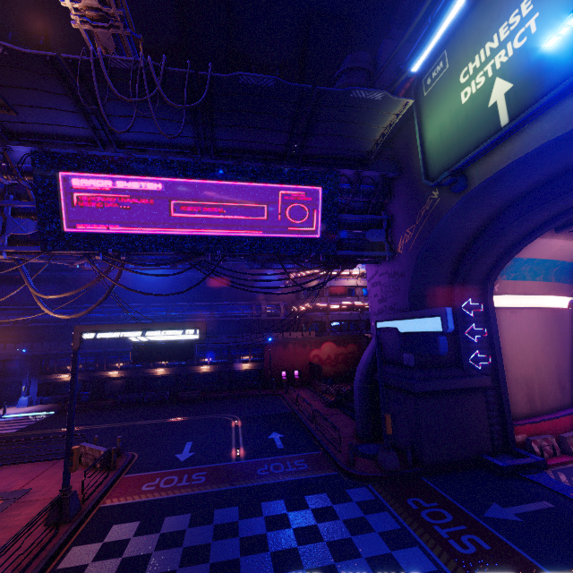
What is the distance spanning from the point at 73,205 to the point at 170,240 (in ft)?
14.3

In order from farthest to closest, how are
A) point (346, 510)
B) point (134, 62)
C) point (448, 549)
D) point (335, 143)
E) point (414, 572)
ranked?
point (335, 143), point (346, 510), point (134, 62), point (448, 549), point (414, 572)

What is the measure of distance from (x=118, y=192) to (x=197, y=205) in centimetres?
353

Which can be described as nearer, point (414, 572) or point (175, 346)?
point (414, 572)

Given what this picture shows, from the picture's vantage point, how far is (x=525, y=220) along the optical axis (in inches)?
504

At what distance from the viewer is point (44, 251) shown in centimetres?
1306

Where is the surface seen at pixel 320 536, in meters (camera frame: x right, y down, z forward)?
(1.13, 8.39, 9.61)

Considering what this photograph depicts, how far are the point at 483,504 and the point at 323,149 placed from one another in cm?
1662

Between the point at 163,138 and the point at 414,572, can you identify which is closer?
the point at 414,572

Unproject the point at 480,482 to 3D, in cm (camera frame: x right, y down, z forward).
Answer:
(849, 857, 1255)

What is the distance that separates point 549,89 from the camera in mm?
7965

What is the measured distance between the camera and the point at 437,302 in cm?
1573

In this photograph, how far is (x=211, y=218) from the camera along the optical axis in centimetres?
1421

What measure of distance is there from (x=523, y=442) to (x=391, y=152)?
17.6 meters

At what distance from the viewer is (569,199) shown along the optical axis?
11.4 metres

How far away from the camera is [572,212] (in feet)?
39.3

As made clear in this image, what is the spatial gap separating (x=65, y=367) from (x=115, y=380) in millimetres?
5362

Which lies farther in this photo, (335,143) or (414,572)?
(335,143)

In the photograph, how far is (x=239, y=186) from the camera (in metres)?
14.2

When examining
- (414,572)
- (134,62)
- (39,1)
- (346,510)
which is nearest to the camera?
(414,572)

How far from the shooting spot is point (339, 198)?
16688 mm

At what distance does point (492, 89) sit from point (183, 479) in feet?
66.9

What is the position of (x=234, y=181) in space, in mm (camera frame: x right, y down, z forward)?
(-2588, -5198, 14156)
